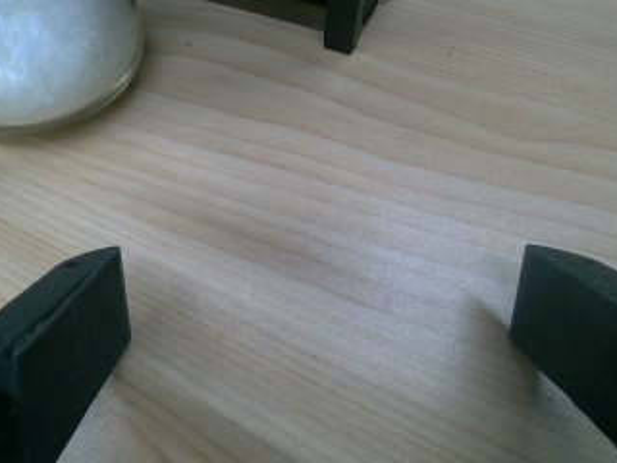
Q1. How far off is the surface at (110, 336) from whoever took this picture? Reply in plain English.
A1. About 0.086 metres.

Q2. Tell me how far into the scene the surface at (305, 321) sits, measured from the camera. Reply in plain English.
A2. It's 0.143 metres away.

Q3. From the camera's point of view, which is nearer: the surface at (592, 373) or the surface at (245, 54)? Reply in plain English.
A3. The surface at (592, 373), by the look of it.

